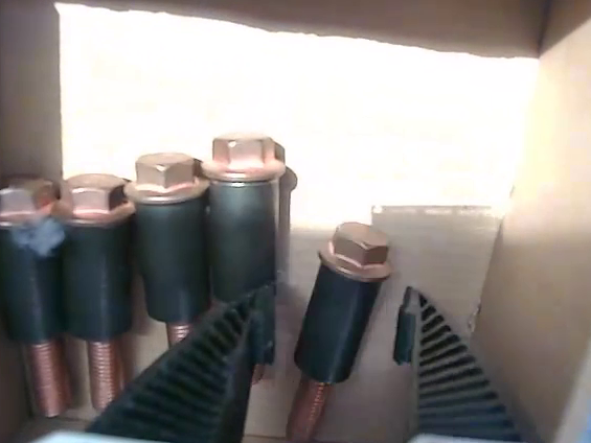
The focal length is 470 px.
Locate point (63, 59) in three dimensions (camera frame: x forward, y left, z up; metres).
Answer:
(0.124, 0.060, 0.042)

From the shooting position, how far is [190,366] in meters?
0.094

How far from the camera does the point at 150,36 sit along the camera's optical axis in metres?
0.121

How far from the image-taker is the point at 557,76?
11.2cm

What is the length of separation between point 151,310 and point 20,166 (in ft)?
0.176

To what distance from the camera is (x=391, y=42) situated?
0.120 m

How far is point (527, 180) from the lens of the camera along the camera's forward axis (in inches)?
4.83

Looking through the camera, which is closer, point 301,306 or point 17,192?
point 17,192

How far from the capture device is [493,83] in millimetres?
122

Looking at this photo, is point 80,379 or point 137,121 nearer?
point 137,121

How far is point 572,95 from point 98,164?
12.1 cm

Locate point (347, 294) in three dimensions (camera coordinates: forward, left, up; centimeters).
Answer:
(12.5, -1.4, -1.9)

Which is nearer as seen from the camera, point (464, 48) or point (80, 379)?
point (464, 48)

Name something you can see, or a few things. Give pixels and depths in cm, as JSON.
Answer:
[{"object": "cardboard box", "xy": [553, 173], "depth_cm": 11.1}]

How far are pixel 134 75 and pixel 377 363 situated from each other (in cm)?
11.1

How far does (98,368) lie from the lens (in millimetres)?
143

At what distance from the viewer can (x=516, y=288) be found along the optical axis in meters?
0.124

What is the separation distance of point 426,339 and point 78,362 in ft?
0.359
